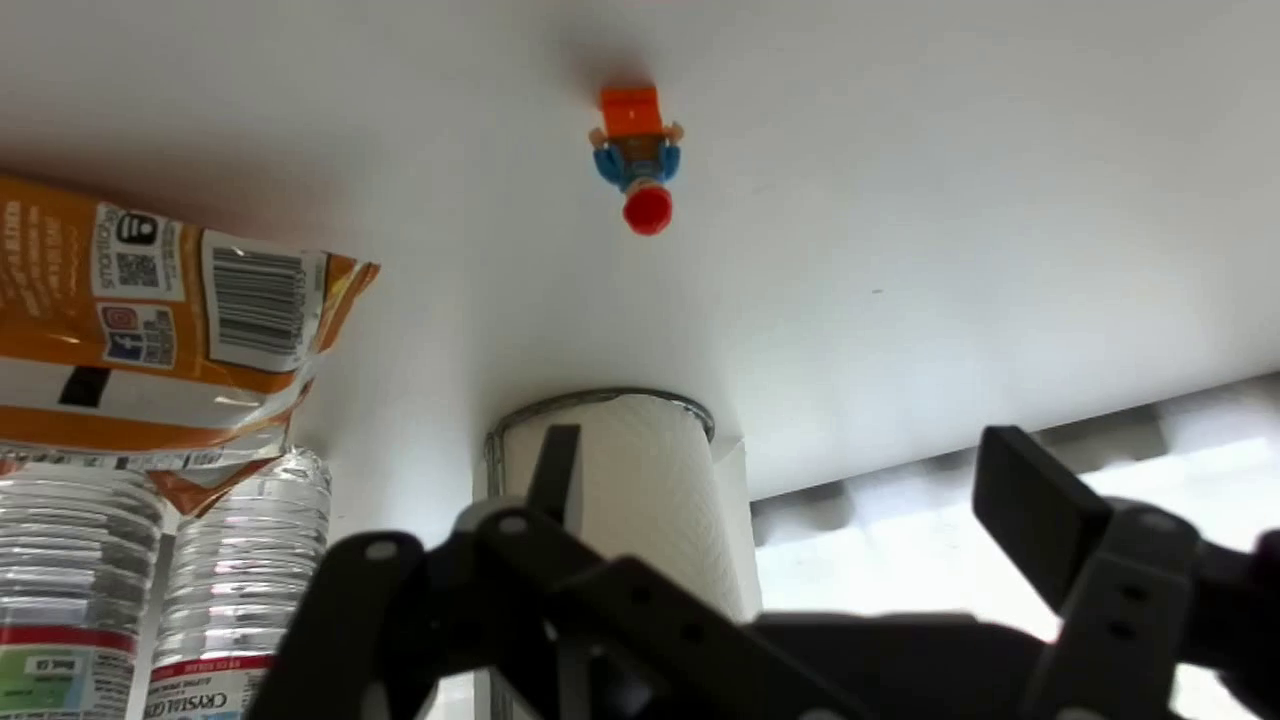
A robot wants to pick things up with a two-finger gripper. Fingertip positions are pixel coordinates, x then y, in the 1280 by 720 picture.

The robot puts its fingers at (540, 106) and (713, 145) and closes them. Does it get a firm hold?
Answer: Yes

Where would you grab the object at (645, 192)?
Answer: [[590, 207], [699, 34]]

